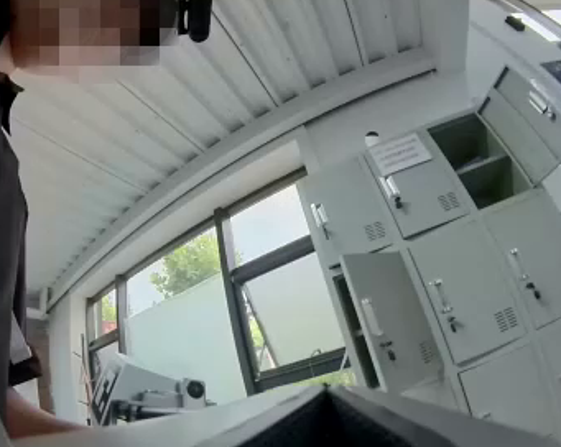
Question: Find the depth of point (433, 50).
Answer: 1500 millimetres

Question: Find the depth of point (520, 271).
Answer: 560 millimetres

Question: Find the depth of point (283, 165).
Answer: 2125 millimetres

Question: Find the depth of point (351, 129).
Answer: 1742 millimetres

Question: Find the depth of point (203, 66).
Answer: 1609 millimetres

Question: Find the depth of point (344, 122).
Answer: 1789 millimetres

